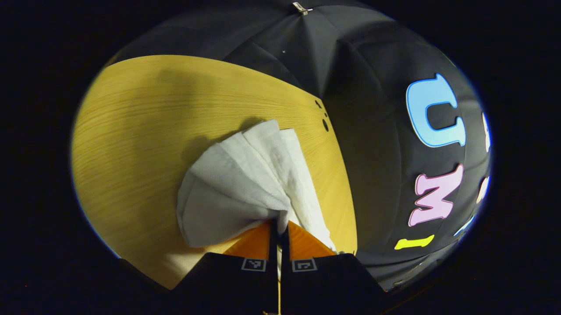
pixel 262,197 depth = 13 centimetres
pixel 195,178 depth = 10 centimetres
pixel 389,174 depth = 47 centimetres
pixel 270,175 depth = 17 centimetres
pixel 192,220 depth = 9 centimetres
